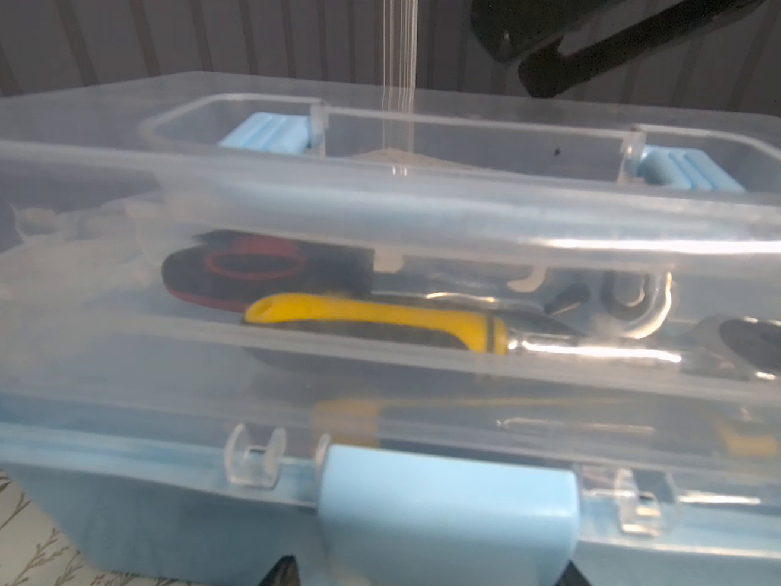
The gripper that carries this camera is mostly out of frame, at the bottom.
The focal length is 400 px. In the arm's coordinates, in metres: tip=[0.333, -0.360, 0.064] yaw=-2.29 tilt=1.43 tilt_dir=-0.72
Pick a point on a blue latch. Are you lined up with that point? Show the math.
Blue latch: at (448, 516)
Spot straight below the gripper: (417, 580)
Gap right in the image ≈ 0.004 m
Gap up in the image ≈ -0.008 m (as if seen from straight overhead; perspective puts the point's pixel above the landing spot)
Image right, in the arm's axes = (cos(yaw), sin(yaw)) = (cos(-2.29), sin(-2.29)) = (-0.659, -0.752)
Image up, in the arm's axes = (-sin(yaw), cos(yaw)) = (0.752, -0.659)
Move = gap right · image right + gap up · image up = 0.004 · (-0.659, -0.752) + (-0.008) · (0.752, -0.659) = (-0.009, 0.002) m
Target = tip + move = (0.333, -0.360) + (-0.009, 0.002) = (0.324, -0.358) m
Distance to move = √((-0.009)² + 0.002²) = 0.009 m
Lined up (within 0.02 m)? 0.009 < 0.02, so yes
